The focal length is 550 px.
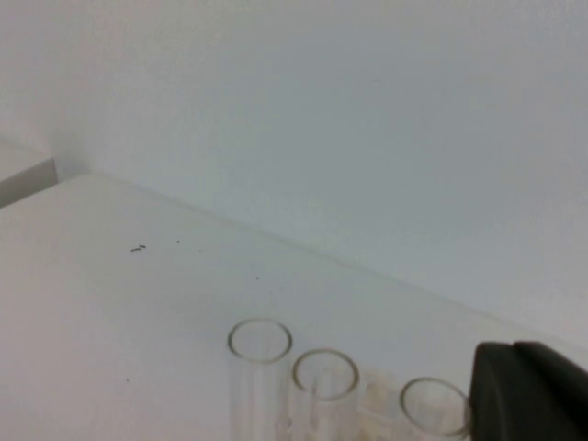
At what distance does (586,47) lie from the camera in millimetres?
315

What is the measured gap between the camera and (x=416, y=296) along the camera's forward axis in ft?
1.409

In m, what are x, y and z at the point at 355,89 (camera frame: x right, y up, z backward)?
(0.049, 0.098, -0.398)

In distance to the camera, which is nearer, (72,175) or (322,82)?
(322,82)

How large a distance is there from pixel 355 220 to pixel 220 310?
130 millimetres

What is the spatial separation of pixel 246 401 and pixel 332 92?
224mm

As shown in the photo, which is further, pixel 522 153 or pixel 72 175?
pixel 72 175

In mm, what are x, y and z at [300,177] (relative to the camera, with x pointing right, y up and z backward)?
(12, 40, -455)

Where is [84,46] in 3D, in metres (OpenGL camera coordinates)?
(-0.178, 0.159, -0.492)

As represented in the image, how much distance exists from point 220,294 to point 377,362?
0.420 feet

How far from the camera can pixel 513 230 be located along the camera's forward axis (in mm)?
383

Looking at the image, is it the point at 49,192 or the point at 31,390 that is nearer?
the point at 31,390

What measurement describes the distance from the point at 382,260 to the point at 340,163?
0.284 feet

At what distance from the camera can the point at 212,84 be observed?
0.453 m

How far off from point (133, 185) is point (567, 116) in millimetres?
385

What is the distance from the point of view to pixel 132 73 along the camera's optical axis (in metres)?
0.485

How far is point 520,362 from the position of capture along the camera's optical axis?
10.1cm

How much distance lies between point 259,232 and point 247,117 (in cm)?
10.5

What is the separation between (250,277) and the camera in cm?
44.3

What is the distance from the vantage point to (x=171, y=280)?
43.2 centimetres

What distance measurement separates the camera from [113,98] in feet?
1.671
